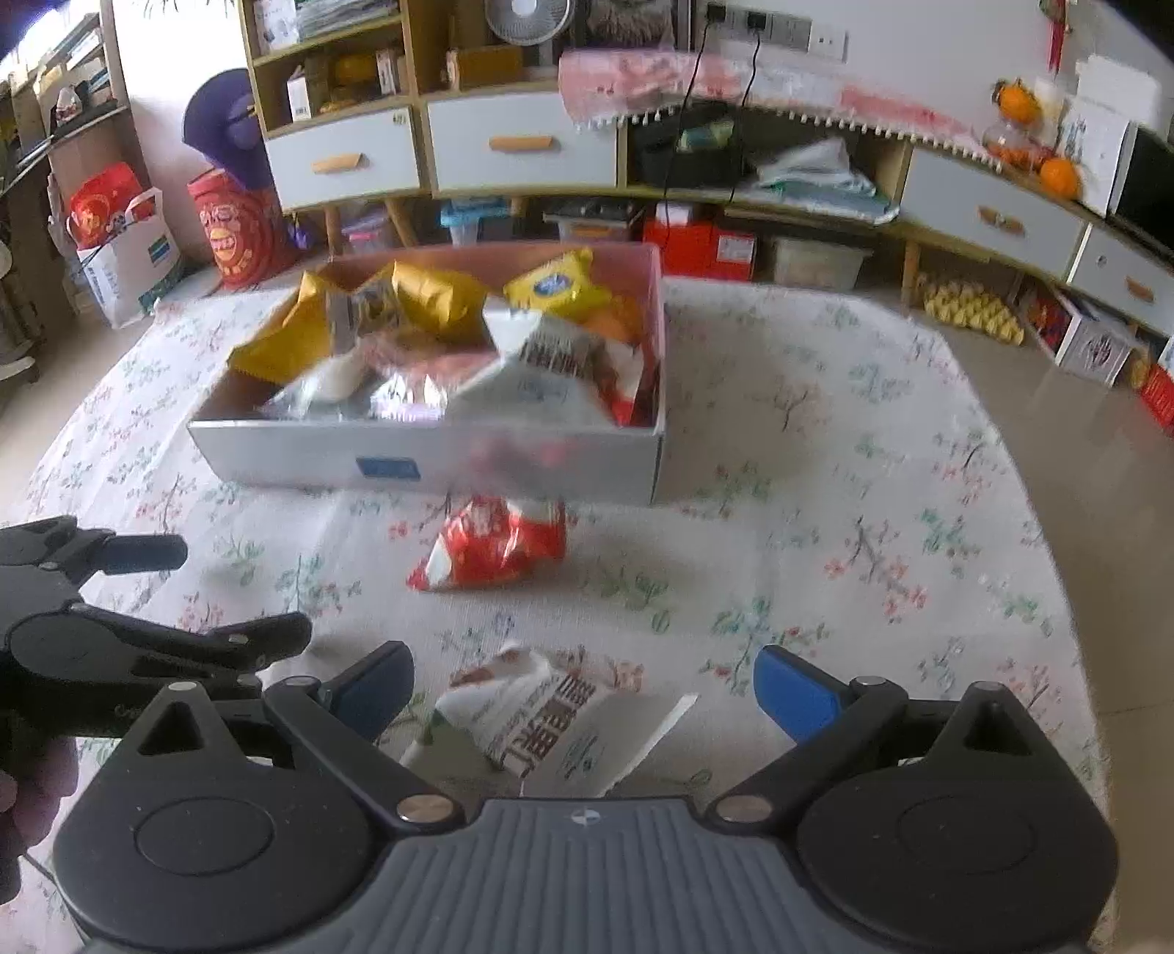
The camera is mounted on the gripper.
1. Across the image, toward the white cardboard box at (x=293, y=454), which way does the red snack bag at (x=492, y=547) need to go? Left or right?
left
2. Is the 50 millimeters opening of the gripper too small for the red snack bag at (x=492, y=547)?
No
